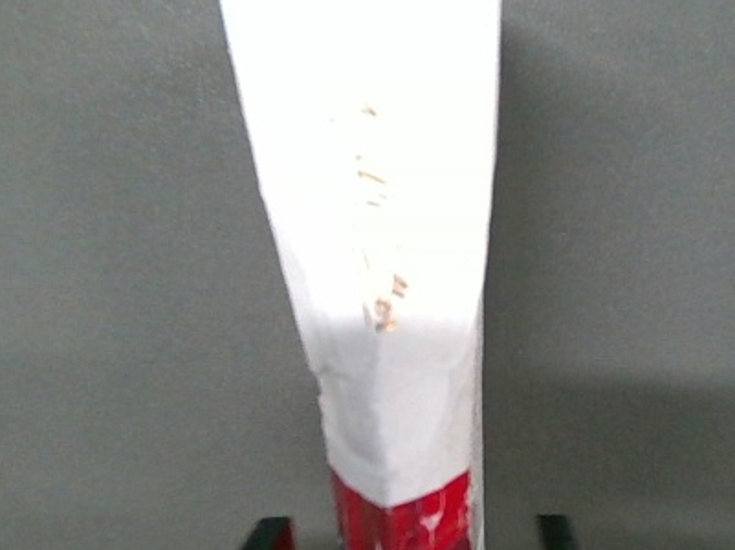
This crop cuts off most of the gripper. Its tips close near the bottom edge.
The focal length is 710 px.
For the jaws to point directly at the box @ column 363, row 233, the camera frame direction is up.
The scene depth at the box @ column 363, row 233 is 8.2 cm.
